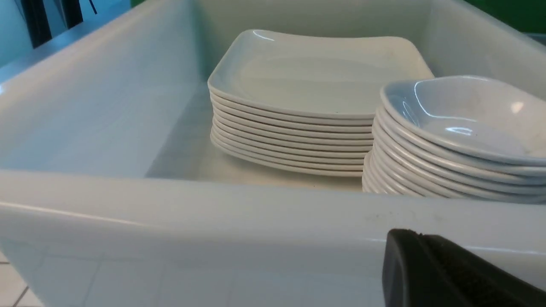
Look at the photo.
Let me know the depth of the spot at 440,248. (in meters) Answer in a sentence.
In camera coordinates, the spot at 440,248 has a depth of 0.102 metres.
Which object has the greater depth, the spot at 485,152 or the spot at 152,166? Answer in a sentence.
Depth comparison of the spot at 485,152 and the spot at 152,166: the farther is the spot at 152,166.
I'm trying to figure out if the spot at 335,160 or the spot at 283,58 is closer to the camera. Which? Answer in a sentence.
Weighing the spot at 335,160 against the spot at 283,58 for camera distance, the nearer is the spot at 335,160.
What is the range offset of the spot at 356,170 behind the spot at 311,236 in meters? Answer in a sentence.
Along the viewing axis, the spot at 356,170 lies beyond the spot at 311,236 by 0.234 metres.
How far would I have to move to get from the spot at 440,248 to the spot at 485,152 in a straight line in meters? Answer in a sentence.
The spot at 440,248 and the spot at 485,152 sit about 0.131 metres from each other.
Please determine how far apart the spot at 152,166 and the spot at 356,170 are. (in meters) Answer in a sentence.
The actual distance between the spot at 152,166 and the spot at 356,170 is close to 0.216 metres.
